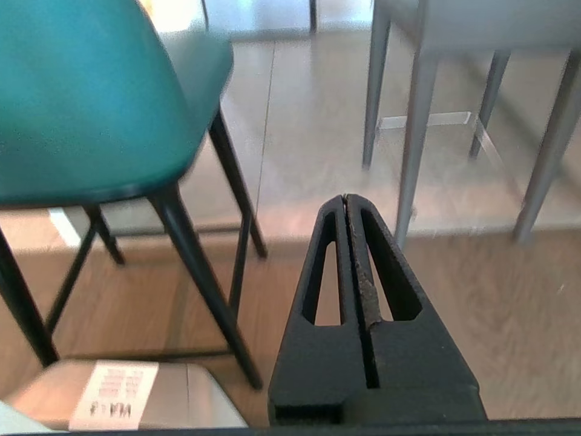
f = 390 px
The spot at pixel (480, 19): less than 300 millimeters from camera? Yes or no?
No
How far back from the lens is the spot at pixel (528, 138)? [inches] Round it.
About 56 inches.
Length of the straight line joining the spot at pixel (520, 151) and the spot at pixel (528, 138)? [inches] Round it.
They're about 4 inches apart.
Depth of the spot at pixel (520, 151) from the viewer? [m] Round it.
Close to 1.36 meters.
